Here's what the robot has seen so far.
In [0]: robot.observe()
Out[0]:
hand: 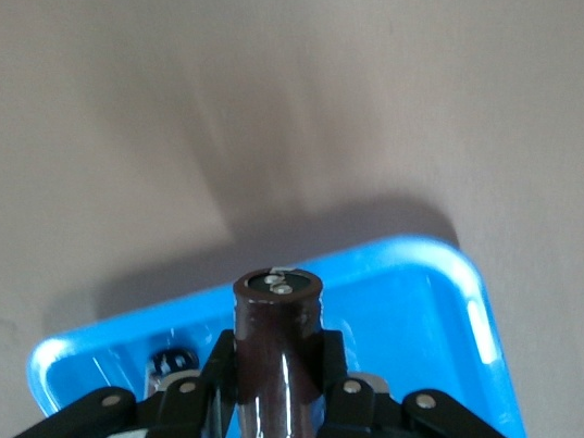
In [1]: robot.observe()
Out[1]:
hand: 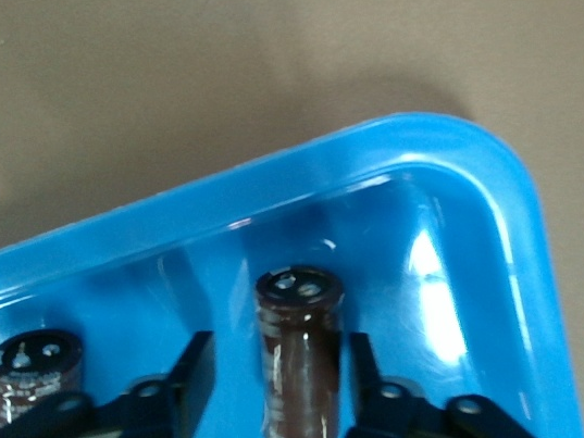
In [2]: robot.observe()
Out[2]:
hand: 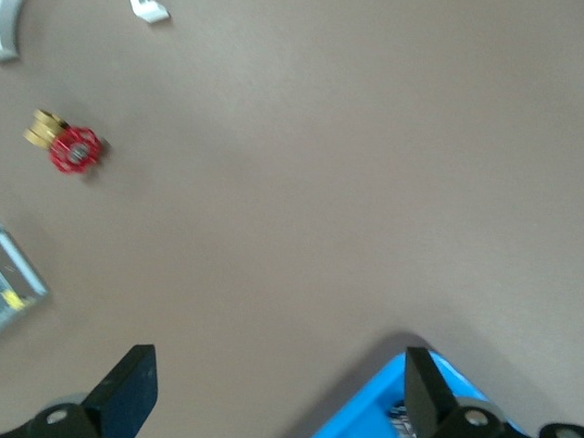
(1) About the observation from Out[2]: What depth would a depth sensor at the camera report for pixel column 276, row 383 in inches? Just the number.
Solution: 18.3
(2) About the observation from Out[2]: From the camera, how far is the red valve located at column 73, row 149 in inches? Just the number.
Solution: 16.7
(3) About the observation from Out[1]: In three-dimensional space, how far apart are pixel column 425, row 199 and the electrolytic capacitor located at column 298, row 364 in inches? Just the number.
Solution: 2.7
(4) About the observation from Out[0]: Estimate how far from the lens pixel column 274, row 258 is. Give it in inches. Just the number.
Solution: 9.3
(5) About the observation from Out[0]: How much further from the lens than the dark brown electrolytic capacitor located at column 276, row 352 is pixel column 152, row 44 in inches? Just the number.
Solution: 3.1
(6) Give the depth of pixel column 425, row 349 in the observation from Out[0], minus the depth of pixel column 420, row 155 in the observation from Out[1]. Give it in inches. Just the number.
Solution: 5.2
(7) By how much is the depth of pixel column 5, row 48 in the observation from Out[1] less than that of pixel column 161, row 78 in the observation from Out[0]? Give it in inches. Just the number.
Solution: 2.9
